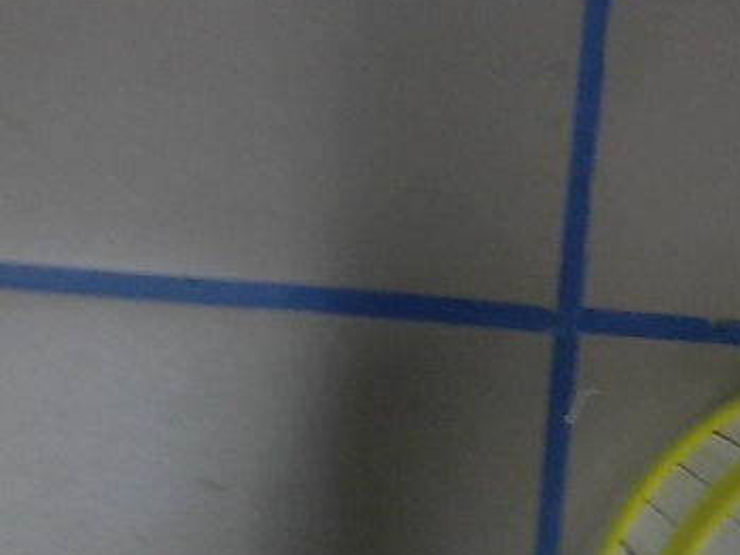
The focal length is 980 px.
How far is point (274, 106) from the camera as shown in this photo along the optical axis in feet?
1.207

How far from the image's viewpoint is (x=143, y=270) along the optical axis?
1.220 ft

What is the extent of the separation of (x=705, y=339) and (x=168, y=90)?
0.222 m

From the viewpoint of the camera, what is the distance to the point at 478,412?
0.373 m

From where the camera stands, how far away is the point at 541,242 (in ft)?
1.213

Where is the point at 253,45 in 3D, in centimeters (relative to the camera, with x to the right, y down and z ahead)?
(-4.2, -8.4, 36.7)

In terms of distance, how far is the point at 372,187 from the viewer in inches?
14.54

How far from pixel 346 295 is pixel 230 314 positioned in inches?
1.73

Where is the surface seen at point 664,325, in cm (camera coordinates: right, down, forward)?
(11.4, 1.8, 37.0)

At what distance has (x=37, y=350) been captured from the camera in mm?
374

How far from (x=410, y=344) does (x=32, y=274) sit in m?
0.141

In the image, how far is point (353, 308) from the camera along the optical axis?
0.372 m

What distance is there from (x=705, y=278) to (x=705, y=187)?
35 mm

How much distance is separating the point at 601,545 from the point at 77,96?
0.259 meters

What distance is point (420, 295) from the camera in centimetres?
37.1

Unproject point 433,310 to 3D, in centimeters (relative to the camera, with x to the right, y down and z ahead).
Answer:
(2.4, 1.3, 37.1)

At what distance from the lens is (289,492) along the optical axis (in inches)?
14.81

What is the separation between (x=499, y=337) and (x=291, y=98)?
4.63 inches
